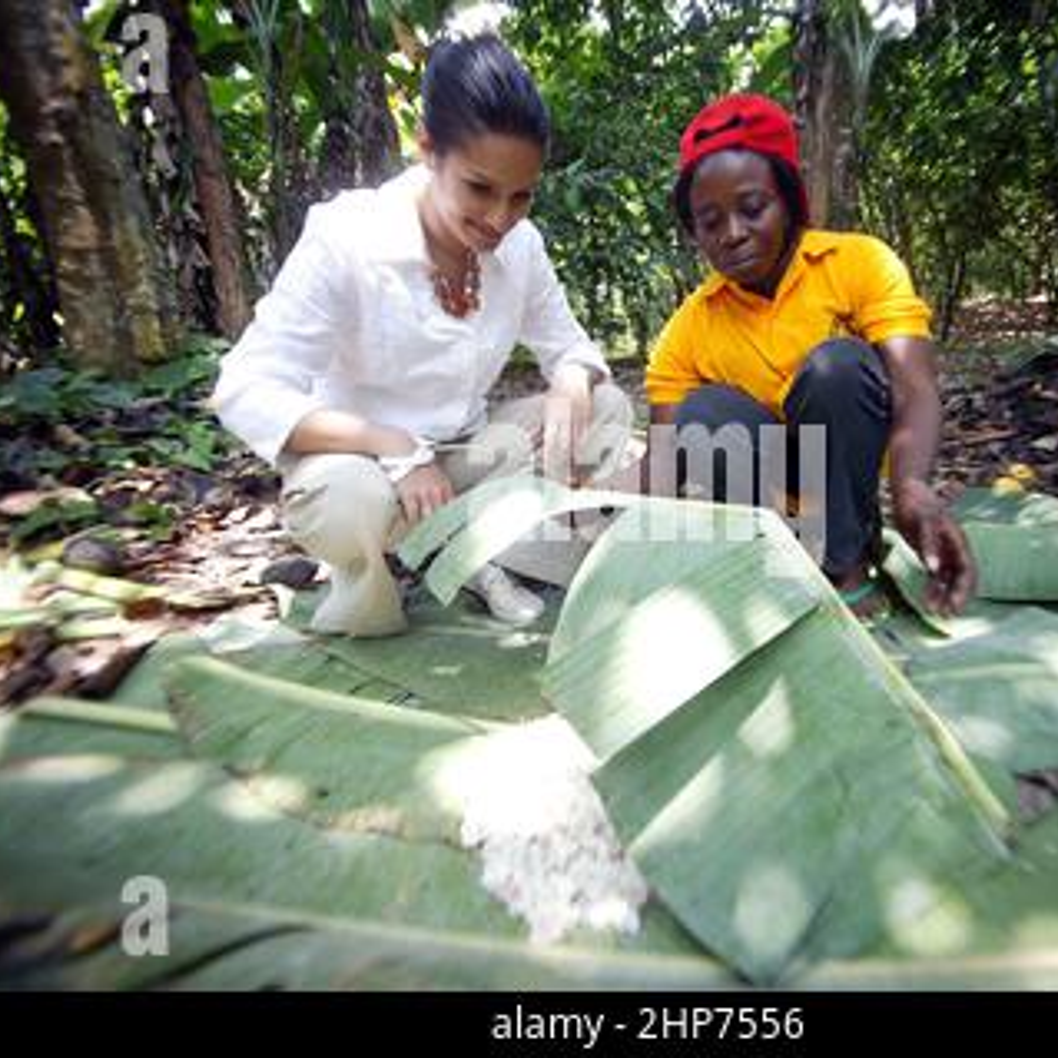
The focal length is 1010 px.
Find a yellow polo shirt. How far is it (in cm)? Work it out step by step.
Location: (784, 320)
Edges: (645, 376), (907, 273)
Apparent size = √((907 − 645)² + (376 − 273)²) = 282 px
True size ≈ 50.7 cm
Depth = focal length × true size / apparent size = 1010 × 50.7 / 282 = 181.6 cm
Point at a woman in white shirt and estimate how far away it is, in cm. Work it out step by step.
Location: (419, 349)
Edges: (346, 628), (499, 44)
Apparent size = √((499 − 346)² + (628 − 44)²) = 604 px
True size ≈ 101.2 cm
Depth = focal length × true size / apparent size = 1010 × 101.2 / 604 = 169.2 cm
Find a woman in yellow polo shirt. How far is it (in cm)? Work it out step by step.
Location: (800, 356)
Edges: (701, 117), (940, 608)
Apparent size = √((940 − 701)² + (608 − 117)²) = 546 px
True size ≈ 93.1 cm
Depth = focal length × true size / apparent size = 1010 × 93.1 / 546 = 172.2 cm
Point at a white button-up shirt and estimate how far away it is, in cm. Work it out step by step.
Location: (389, 326)
Edges: (223, 363), (562, 293)
Apparent size = √((562 − 223)² + (363 − 293)²) = 346 px
True size ≈ 59.3 cm
Depth = focal length × true size / apparent size = 1010 × 59.3 / 346 = 173.1 cm
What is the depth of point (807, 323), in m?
1.808
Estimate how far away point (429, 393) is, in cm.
186.5
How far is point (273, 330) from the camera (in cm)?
163.9
